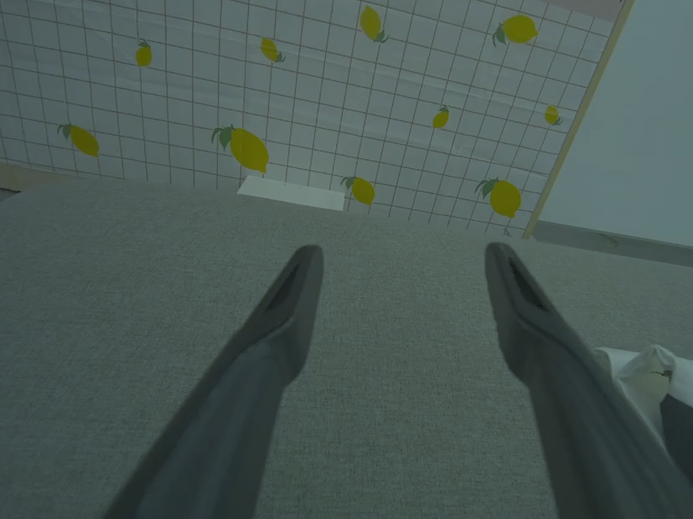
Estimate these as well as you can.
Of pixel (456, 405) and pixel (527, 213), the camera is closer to pixel (456, 405).
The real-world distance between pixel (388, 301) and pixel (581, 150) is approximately thirty-nine inches.
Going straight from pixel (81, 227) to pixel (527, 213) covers thirty-five inches.
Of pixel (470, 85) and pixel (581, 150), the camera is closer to pixel (470, 85).
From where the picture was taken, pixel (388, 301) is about twelve inches away.
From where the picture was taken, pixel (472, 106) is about thirty-two inches away.
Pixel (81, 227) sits fourteen inches from the camera.
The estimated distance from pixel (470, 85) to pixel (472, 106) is two inches.
